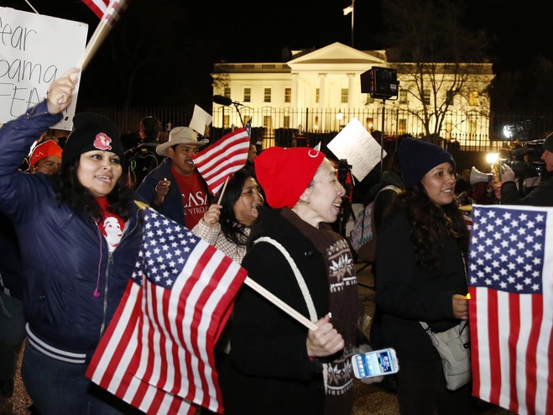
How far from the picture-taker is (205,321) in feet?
8.88

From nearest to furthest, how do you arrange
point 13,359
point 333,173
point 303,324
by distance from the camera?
point 303,324 < point 333,173 < point 13,359

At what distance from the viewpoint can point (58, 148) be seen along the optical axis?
5201mm

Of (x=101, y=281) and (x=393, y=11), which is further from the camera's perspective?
(x=393, y=11)

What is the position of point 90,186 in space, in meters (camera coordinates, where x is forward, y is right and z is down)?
(3.12, -0.93, -0.11)

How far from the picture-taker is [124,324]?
287cm

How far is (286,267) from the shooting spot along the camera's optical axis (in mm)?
2834

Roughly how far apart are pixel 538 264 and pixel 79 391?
226cm

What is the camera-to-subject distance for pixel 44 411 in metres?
3.12

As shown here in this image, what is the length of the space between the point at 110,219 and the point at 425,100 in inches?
1591

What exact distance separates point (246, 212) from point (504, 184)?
2963 millimetres

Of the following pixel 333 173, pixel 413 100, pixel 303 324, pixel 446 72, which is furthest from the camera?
pixel 413 100

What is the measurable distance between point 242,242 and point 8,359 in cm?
233

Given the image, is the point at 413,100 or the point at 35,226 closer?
the point at 35,226

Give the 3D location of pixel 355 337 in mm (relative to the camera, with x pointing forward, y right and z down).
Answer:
(3201, 398, 656)

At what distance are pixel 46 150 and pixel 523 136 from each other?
4.97m

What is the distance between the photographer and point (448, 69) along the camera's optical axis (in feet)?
134

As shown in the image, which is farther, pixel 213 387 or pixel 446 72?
pixel 446 72

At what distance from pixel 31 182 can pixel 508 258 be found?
224cm

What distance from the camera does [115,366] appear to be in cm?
282

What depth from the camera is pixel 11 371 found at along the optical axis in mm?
5132

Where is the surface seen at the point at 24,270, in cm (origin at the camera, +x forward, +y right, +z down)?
(300, -122, 31)

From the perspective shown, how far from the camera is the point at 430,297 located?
11.0ft
